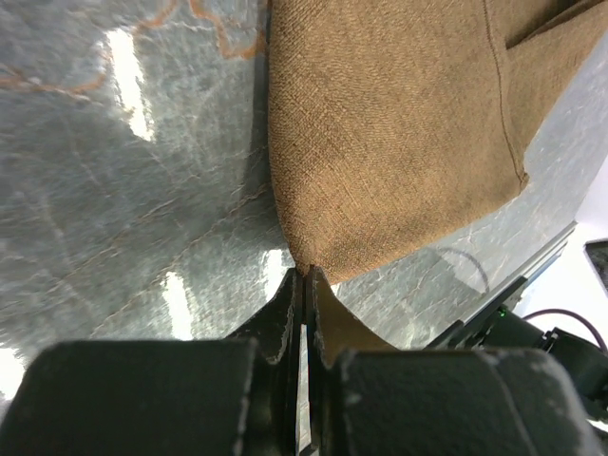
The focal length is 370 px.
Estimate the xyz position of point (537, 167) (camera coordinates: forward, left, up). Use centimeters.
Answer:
(35.7, -22.0, 6.0)

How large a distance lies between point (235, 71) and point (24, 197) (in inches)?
2.62

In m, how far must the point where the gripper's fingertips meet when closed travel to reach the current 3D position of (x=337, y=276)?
0.030

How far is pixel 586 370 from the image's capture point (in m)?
0.407

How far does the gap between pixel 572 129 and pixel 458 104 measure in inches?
10.03

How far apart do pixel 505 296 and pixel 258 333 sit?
1.697 ft

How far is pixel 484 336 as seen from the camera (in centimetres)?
48.6

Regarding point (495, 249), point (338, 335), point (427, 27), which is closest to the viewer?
point (338, 335)

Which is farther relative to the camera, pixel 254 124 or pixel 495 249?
pixel 495 249

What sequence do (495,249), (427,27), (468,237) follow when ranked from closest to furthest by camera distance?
(427,27) → (468,237) → (495,249)

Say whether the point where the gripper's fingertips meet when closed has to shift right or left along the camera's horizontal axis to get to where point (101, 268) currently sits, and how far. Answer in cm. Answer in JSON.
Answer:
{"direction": "left", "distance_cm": 6.3}

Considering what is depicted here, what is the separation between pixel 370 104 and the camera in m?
0.157

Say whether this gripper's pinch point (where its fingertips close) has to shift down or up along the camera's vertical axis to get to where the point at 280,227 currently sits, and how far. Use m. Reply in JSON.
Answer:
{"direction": "up", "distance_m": 0.019}

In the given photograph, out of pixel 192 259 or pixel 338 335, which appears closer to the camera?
pixel 338 335

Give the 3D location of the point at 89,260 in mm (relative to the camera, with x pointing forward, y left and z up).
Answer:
(111, 66, -9)

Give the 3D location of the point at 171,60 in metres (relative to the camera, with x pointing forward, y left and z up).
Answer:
(0.100, 0.037, 0.046)

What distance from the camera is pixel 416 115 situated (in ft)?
0.597

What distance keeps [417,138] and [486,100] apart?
0.218ft

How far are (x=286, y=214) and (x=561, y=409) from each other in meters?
0.122

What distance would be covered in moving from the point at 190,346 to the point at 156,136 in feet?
0.291

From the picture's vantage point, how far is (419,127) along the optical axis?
18.7cm

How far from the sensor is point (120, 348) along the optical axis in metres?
0.033

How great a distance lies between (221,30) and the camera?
104mm

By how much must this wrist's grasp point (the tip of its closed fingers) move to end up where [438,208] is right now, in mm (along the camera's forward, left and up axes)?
(76, -80, 31)

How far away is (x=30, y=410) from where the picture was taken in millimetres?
30

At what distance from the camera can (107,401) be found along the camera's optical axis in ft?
0.100

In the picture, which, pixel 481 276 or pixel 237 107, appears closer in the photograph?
pixel 237 107
